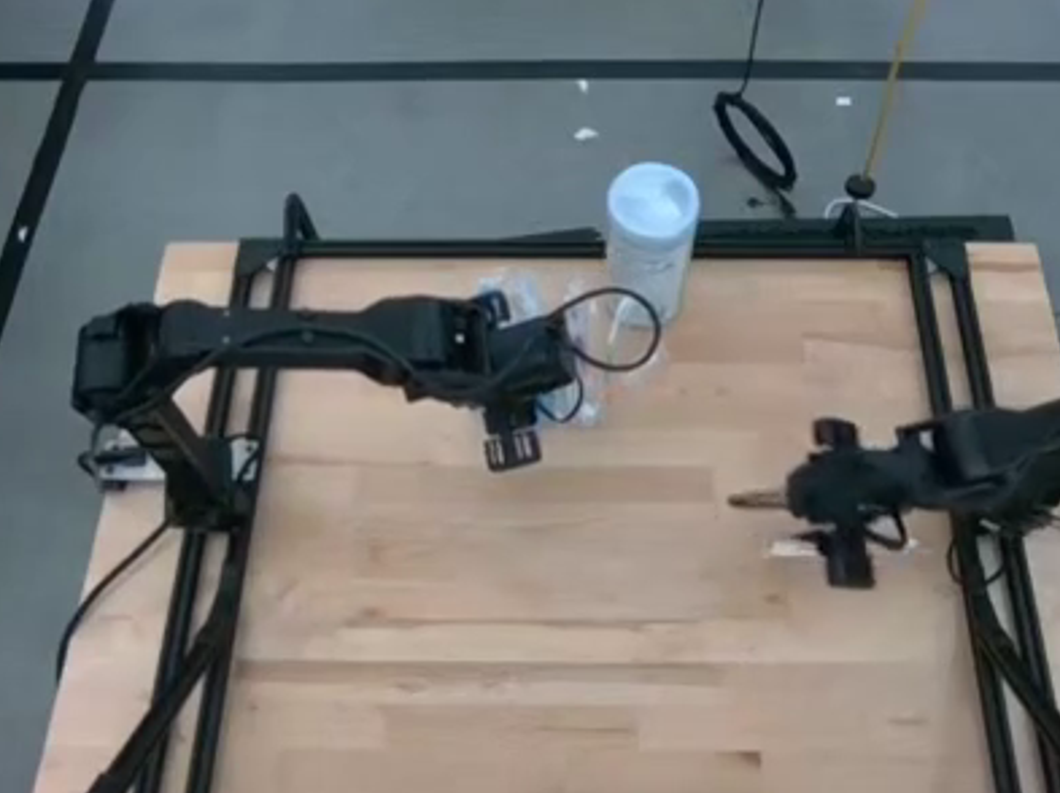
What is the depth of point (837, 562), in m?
0.85
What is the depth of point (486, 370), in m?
0.74
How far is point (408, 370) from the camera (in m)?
0.71
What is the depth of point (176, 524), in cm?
94.8
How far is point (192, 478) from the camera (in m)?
0.89
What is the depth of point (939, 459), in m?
0.78
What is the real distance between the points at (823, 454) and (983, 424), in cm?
18.5
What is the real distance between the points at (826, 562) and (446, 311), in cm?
45.1
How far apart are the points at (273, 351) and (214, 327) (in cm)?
4.8
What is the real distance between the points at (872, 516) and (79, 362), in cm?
72.3
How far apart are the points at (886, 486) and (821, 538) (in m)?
0.16
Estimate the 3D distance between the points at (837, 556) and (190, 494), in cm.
66.7
